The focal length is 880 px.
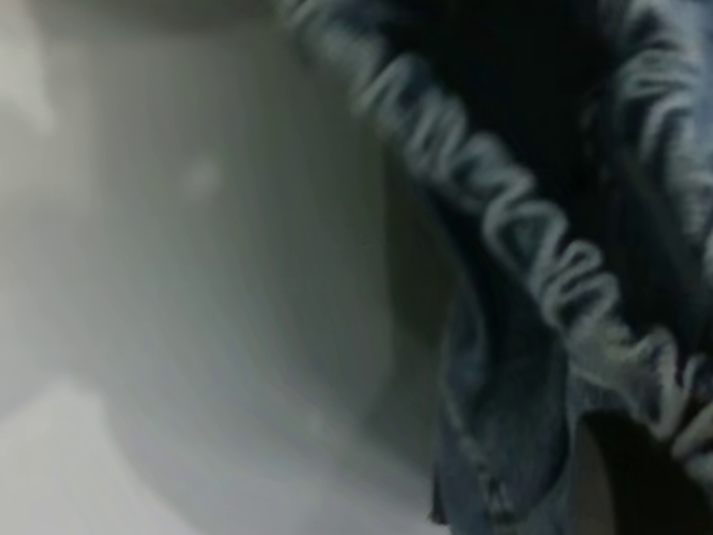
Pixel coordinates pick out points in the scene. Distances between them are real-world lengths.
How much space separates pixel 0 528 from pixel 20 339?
1.61 inches

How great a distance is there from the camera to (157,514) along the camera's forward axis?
0.207 m

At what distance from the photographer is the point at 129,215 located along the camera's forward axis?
17.2 centimetres

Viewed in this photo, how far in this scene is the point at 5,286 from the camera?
0.511 feet

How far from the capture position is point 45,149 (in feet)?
0.504

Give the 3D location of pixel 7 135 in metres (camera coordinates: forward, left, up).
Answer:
(0.147, 0.058, 0.022)

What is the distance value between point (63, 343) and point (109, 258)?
0.019 m

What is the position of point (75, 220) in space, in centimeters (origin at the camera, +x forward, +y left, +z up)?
(16.3, 5.2, 0.9)

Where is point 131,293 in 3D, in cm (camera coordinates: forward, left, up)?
(17.8, 4.6, -0.5)

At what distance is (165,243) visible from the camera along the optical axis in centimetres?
18.1

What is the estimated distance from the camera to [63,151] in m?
0.156

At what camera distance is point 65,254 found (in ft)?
0.536

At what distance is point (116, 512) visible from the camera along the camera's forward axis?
195 millimetres

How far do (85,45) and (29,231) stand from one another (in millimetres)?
34

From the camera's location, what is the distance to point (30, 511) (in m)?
0.176
